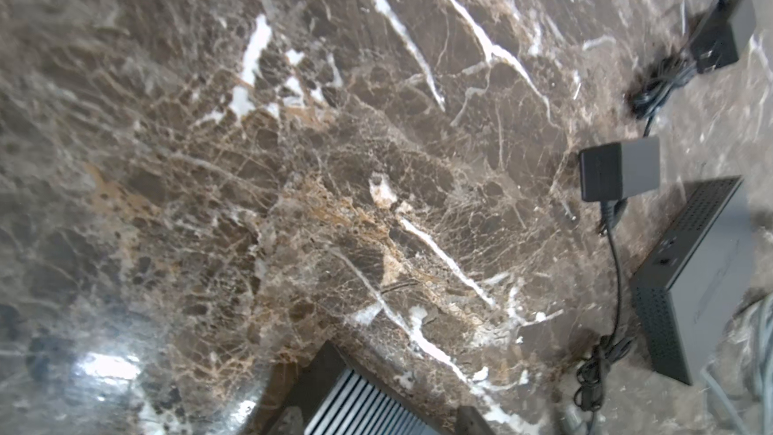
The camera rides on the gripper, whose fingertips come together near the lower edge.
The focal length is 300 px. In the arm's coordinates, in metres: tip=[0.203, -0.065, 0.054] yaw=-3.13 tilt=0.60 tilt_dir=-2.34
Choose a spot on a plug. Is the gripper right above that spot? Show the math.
Plug: pixel (720, 42)
Spot straight below the gripper: (350, 395)
Offset right in the image ~ 0.337 m
Offset up in the image ~ 0.209 m
Image right, in the arm's axes = (cos(yaw), sin(yaw)) = (cos(-3.13), sin(-3.13)) = (-1.000, -0.012)
Image up, in the arm's axes = (-sin(yaw), cos(yaw)) = (0.012, -1.000)
Move = offset right * image right + offset up * image up = 0.337 * (-1.000, -0.012) + 0.209 * (0.012, -1.000) = (-0.334, -0.213) m
New position = tip + move = (0.203, -0.065) + (-0.334, -0.213) = (-0.131, -0.278) m
Length of the move = sqrt((-0.334)**2 + (-0.213)**2) = 0.396 m
Lined up (within 0.02 m)? 0.396 >= 0.02, so no
